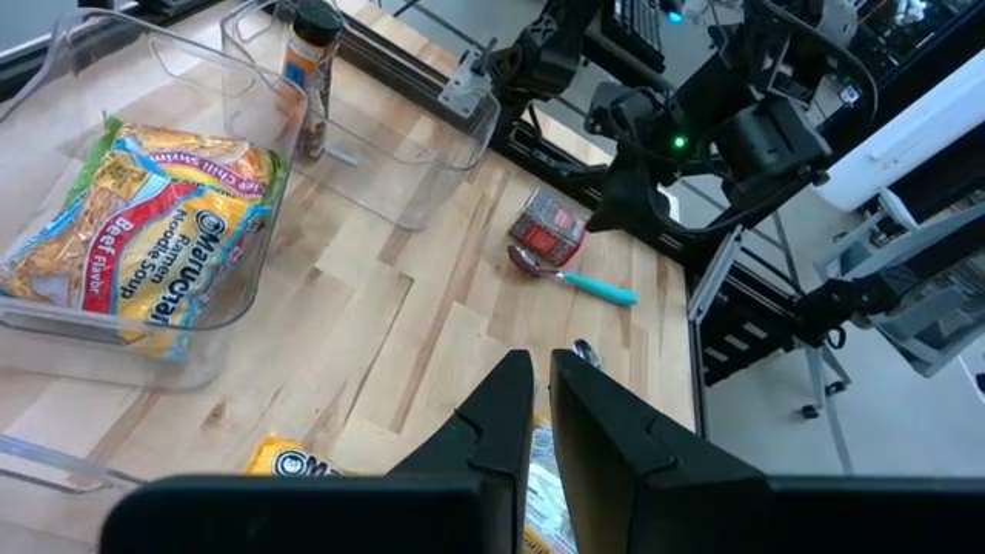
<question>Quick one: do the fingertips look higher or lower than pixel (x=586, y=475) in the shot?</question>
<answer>higher</answer>
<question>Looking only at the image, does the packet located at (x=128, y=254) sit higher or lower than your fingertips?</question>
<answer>higher</answer>
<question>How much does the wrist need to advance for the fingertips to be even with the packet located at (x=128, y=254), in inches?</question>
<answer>8.2 inches</answer>
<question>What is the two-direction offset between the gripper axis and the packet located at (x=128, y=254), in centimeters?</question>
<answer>24.9 centimeters left; 3.7 centimeters down</answer>
